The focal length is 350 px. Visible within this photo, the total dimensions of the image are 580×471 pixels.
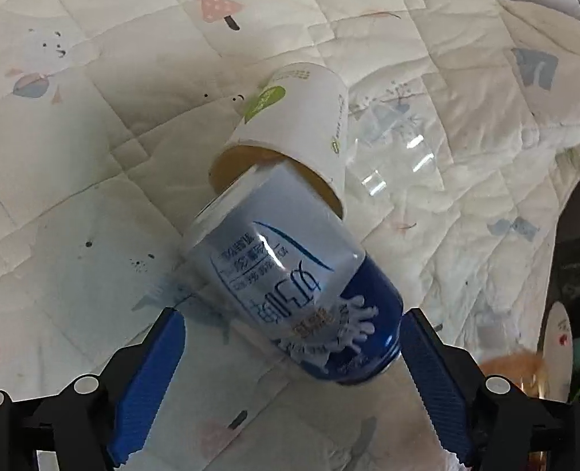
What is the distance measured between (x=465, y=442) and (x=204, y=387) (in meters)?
0.133

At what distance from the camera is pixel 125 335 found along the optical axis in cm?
15.0

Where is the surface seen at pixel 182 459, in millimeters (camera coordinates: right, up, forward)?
(-54, -113, 147)

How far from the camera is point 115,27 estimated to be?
0.172 m

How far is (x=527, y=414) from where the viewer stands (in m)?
0.060

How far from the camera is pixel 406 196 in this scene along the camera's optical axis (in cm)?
28.0

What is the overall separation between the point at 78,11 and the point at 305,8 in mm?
155

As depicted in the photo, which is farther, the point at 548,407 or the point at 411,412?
the point at 411,412

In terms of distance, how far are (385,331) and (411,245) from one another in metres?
0.134

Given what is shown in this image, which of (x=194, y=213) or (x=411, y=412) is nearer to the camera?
(x=194, y=213)

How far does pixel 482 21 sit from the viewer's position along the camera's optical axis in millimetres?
220

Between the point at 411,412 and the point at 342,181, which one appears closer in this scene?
the point at 342,181

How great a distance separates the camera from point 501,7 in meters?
0.215

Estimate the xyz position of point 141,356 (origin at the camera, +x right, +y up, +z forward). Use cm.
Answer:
(-4.0, -3.3, 8.6)

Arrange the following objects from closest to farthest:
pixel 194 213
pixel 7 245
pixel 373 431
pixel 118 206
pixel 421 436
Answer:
pixel 7 245
pixel 118 206
pixel 194 213
pixel 373 431
pixel 421 436

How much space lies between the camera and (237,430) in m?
0.166

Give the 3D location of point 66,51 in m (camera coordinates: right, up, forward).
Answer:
(-0.132, 0.106, 0.156)

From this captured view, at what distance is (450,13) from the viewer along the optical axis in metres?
0.220

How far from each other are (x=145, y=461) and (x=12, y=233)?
0.126 meters

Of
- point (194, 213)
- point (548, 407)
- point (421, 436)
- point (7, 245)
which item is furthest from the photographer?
point (421, 436)

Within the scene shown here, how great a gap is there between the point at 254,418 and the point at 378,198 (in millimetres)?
178

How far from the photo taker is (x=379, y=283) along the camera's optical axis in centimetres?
15.8

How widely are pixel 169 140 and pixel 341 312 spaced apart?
0.128 metres
